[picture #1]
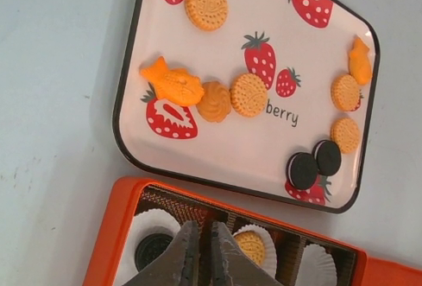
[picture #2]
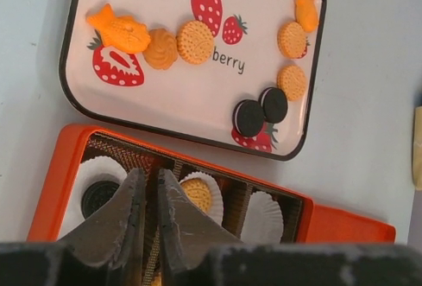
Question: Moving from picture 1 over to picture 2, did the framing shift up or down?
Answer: down

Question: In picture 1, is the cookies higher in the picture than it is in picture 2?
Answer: no

